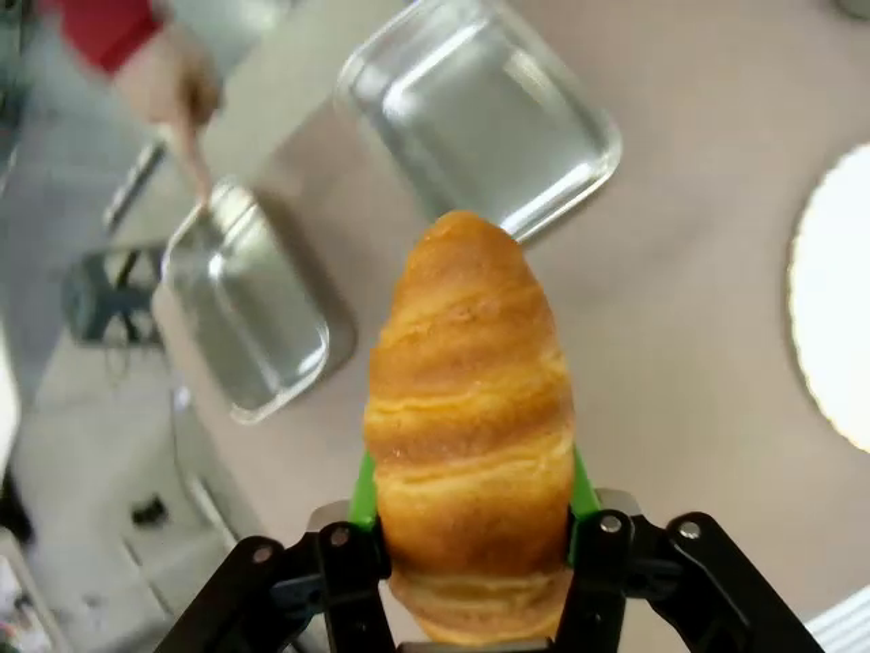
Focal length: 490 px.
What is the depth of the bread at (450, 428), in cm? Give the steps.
Real size: about 5.0 cm
Edges: (364, 428), (572, 428)
Size in the image = 572 - 364 = 208 px
Distance = focal length * real size / size in the image = 490 * 5.0 / 208 = 11.8 cm
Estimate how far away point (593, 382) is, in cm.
33.3
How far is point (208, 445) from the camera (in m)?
1.715
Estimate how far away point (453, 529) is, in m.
0.105
